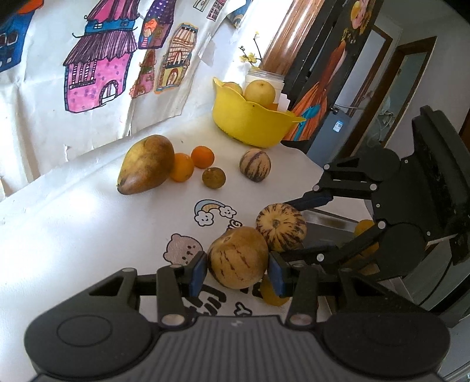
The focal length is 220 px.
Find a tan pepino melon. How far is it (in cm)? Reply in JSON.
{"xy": [281, 224], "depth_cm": 20.3}
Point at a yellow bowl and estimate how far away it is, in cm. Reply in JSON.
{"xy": [258, 126], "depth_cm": 39.4}
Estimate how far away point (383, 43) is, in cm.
149.7
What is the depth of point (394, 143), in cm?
123.6
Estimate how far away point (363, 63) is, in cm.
170.3
